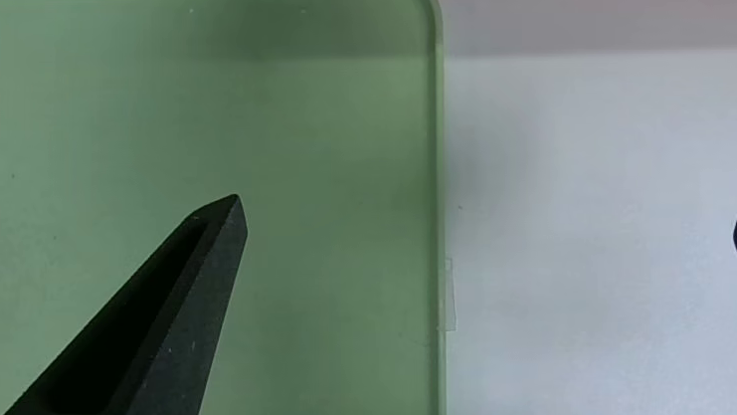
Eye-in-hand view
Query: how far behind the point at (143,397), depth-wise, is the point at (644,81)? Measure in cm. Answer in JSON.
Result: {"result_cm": 19.4}
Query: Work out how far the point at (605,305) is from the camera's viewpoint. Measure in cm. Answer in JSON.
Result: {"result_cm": 26.4}
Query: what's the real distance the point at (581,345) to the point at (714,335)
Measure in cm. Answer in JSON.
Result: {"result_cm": 5.6}
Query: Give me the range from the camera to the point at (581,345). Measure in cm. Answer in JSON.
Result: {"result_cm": 26.3}
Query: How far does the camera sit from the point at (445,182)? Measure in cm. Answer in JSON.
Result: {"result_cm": 28.2}
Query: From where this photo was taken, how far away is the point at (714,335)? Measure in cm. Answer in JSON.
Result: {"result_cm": 25.6}
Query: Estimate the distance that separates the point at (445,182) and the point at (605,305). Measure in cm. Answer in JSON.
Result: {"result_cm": 8.6}
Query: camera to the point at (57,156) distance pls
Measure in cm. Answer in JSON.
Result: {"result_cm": 30.5}
